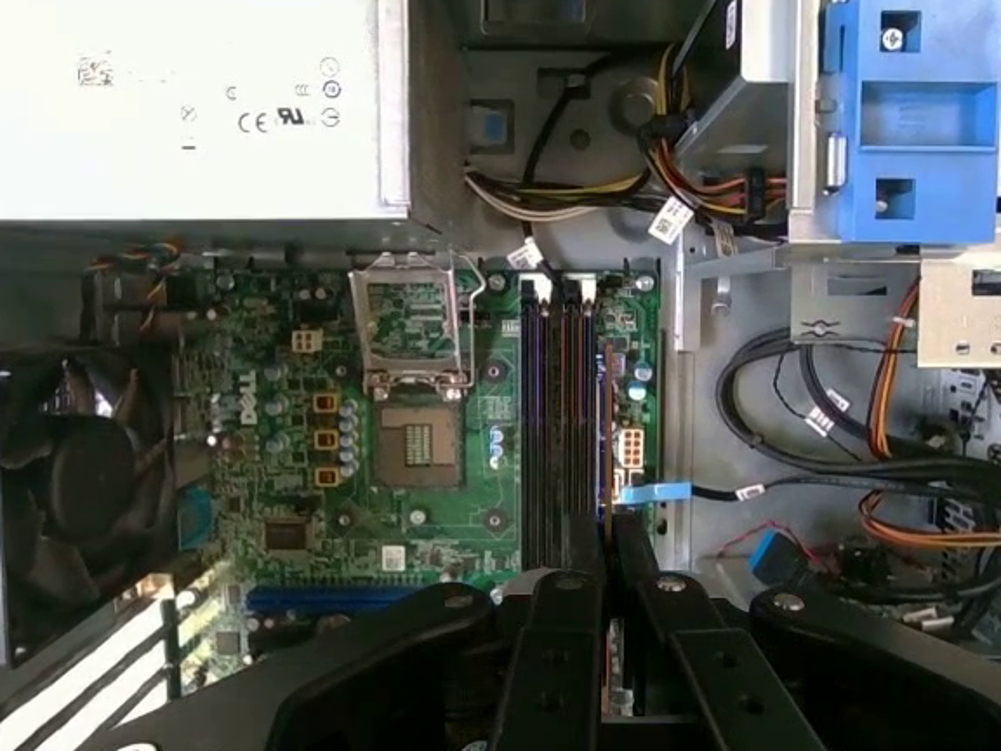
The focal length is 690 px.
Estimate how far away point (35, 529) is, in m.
0.212
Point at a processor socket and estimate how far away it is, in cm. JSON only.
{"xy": [417, 428], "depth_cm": 33.7}
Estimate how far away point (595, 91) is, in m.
0.336
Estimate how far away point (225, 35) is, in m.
0.187
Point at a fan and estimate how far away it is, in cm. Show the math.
Location: (79, 478)
Edge pixels: (81, 358), (92, 604)
Apparent size = √((92 − 81)² + (604 − 358)²) = 246 px
Actual size ≈ 8.7 cm
Distance from the camera = focal length × actual size ÷ apparent size = 690 × 8.7 ÷ 246 = 24.4 cm
